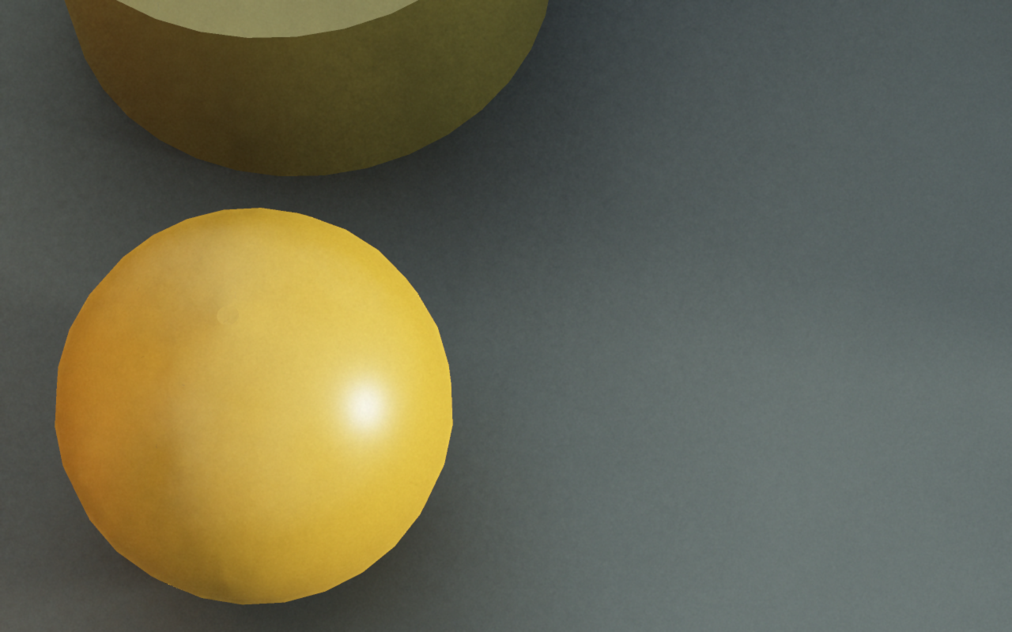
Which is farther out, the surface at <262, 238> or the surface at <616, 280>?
The surface at <616, 280>.
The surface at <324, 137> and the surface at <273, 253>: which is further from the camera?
The surface at <324, 137>.
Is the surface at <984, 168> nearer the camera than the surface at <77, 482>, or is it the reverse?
The surface at <77, 482>.
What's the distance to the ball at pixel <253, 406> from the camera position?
Roughly 14.1 in.
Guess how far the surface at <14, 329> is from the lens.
Roughly 17.3 in.
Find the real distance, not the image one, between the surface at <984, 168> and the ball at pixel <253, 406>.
Roughly 6.4 in.
